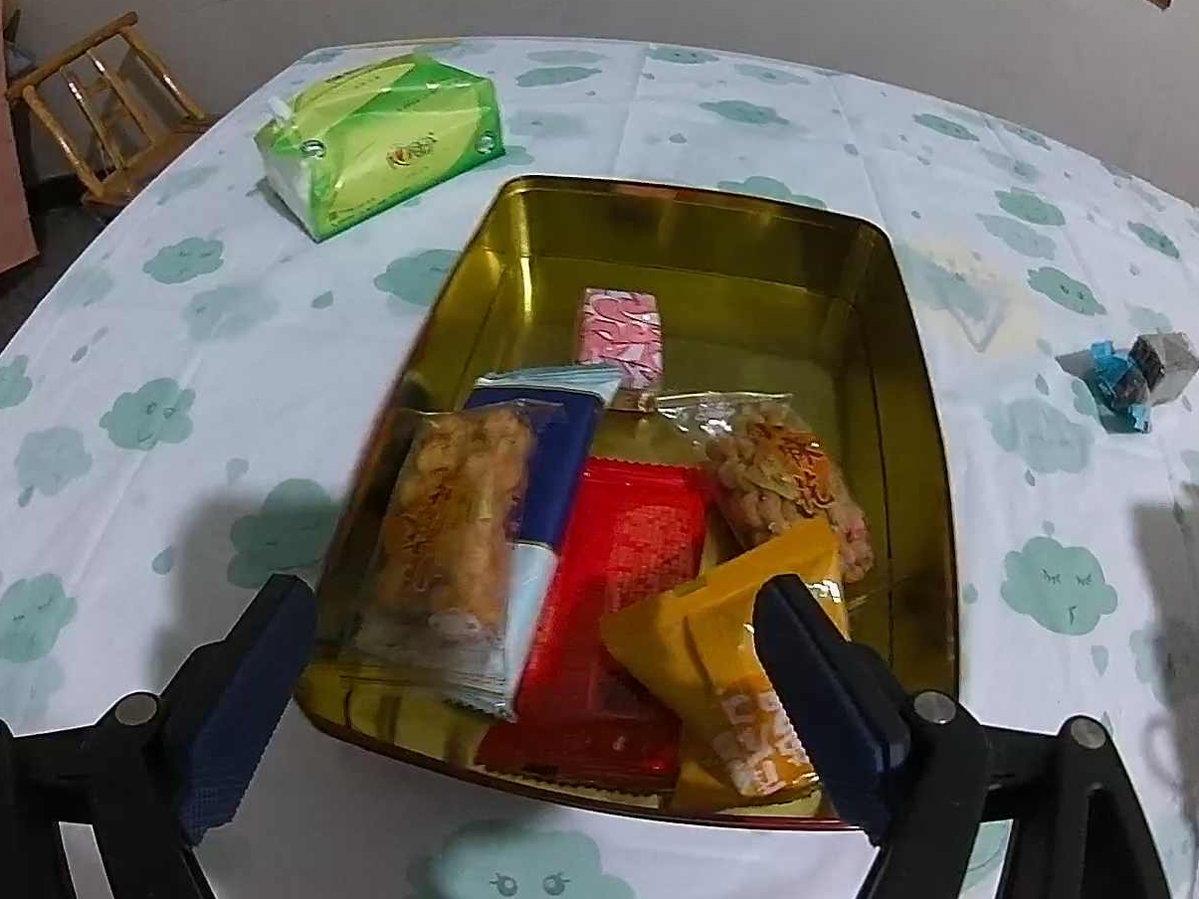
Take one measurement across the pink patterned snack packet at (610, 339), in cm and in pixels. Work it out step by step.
Actual size ≈ 3.2 cm
Edge pixels: (579, 339), (662, 341)
Size in pixels = √((662 − 579)² + (341 − 339)²) = 83 px
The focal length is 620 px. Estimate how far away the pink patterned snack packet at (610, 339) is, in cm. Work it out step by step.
Depth = focal length × actual size ÷ size in pixels = 620 × 3.2 ÷ 83 = 23.9 cm
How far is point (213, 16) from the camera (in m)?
1.127
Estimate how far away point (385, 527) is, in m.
0.180
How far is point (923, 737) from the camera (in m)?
0.060
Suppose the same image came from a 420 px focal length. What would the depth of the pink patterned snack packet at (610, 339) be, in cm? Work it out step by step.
Depth = focal length × actual size ÷ size in pixels = 420 × 3.2 ÷ 83 = 16.2 cm
